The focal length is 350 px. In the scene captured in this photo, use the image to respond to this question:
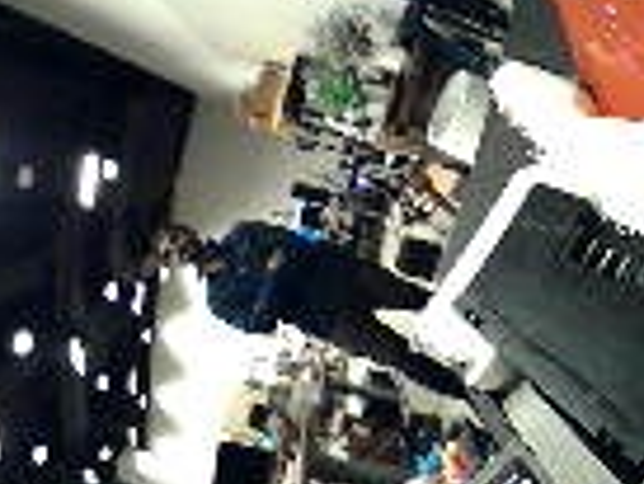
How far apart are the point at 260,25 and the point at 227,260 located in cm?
142.1

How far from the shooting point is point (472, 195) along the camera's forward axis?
665mm

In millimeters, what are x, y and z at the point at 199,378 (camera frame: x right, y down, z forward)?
(-2298, 2549, 6416)

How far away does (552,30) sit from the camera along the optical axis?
1.534 feet

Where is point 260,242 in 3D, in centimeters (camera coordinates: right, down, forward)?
(-27.0, 0.2, 158.4)

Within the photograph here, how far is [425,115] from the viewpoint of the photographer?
1.400 meters

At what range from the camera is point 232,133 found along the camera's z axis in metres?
6.735

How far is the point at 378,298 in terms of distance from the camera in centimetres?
158.3

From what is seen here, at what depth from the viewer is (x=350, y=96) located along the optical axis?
1.398 meters

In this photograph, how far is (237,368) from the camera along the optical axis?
6338mm

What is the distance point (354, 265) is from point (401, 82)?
82.5 centimetres

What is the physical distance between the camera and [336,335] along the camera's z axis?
1.524m

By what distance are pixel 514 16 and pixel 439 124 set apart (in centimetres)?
72.4

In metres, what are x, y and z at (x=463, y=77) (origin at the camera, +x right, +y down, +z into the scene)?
(0.486, -0.574, 1.127)

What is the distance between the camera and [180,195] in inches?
271.79
